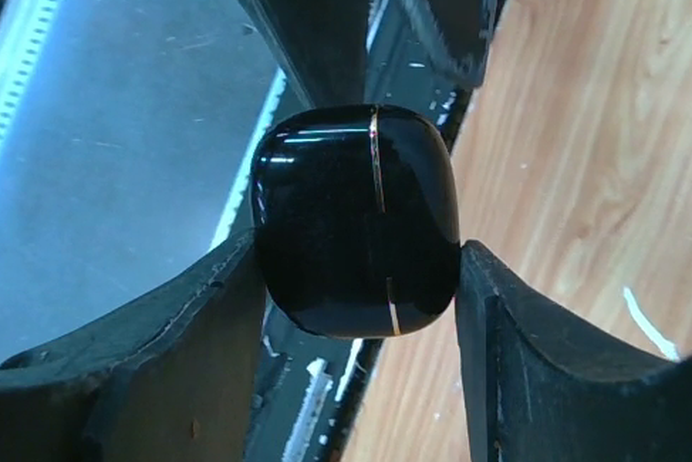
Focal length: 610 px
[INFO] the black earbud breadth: 1.7 inches
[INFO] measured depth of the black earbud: 4.8 inches
